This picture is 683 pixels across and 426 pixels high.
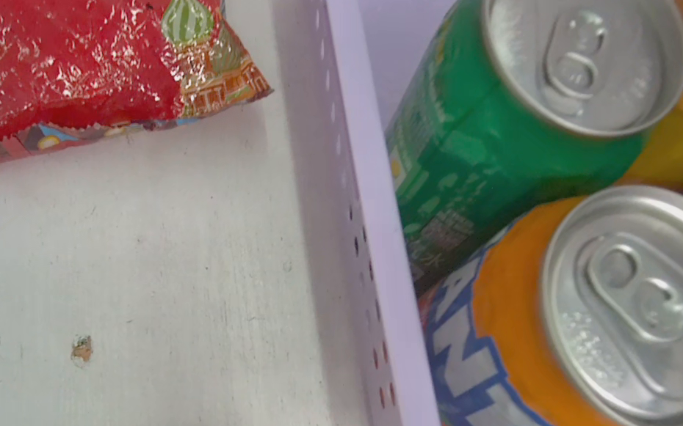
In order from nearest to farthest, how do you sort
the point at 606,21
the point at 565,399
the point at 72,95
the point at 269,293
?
1. the point at 565,399
2. the point at 606,21
3. the point at 72,95
4. the point at 269,293

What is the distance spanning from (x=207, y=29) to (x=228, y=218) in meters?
0.073

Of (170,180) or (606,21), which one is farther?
(170,180)

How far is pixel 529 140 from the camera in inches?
5.63

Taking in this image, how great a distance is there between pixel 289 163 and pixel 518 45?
12.3 centimetres

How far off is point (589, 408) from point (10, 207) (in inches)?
8.79

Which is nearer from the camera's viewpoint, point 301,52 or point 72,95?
point 72,95

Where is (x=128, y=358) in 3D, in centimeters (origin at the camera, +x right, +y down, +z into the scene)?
(-9.0, 5.8, 19.2)

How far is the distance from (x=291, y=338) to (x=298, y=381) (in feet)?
0.060

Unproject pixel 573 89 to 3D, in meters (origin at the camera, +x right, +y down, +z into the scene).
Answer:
(0.056, -0.027, 0.144)

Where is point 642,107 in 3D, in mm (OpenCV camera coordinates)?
(75, -23, 151)

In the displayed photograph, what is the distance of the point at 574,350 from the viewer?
0.115 meters

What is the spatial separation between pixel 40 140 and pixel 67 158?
0.079ft

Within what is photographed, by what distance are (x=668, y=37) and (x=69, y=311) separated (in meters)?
0.219

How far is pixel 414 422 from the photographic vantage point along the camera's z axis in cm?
13.1

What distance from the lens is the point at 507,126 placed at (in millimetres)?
143

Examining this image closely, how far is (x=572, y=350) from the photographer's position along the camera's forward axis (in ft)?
0.375

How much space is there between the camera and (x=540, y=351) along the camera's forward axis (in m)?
0.117

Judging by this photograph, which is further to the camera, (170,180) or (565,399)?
(170,180)

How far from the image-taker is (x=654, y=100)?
0.504 ft

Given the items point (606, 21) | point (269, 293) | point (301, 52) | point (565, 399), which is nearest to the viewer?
point (565, 399)

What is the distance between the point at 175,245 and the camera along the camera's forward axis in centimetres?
21.6

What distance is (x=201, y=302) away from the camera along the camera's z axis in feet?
0.689
